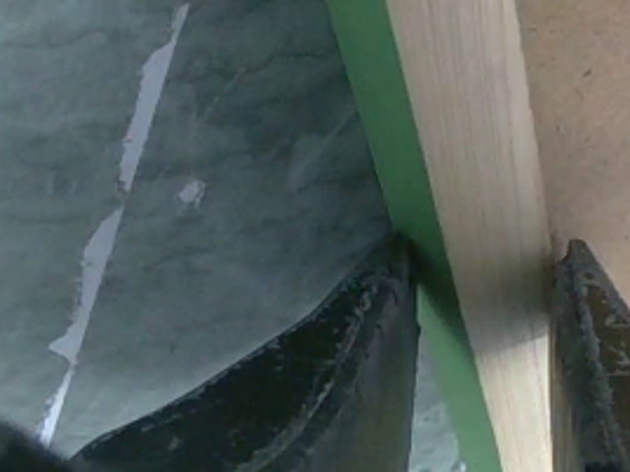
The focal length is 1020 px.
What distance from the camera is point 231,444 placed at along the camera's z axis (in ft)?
0.26

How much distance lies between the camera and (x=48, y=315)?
0.13m

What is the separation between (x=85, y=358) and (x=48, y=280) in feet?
0.05

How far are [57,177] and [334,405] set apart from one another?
50mm

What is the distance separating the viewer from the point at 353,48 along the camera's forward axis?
12.0 centimetres

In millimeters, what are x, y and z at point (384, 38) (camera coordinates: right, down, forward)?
(8, -21, 108)

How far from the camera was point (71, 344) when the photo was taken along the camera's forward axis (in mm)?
138

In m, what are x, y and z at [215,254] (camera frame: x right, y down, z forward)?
(-0.012, 0.002, 0.138)

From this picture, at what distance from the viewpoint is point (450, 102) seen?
4.46 inches

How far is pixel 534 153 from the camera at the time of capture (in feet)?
0.41

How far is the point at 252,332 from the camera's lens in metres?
0.15

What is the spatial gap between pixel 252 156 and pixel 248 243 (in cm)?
1.4

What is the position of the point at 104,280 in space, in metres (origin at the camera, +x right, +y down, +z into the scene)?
(-0.025, 0.005, 0.134)

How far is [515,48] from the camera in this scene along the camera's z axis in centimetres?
11.1

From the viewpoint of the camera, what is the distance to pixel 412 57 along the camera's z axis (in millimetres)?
108

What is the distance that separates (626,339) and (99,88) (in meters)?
0.06

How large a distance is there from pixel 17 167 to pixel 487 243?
0.184ft
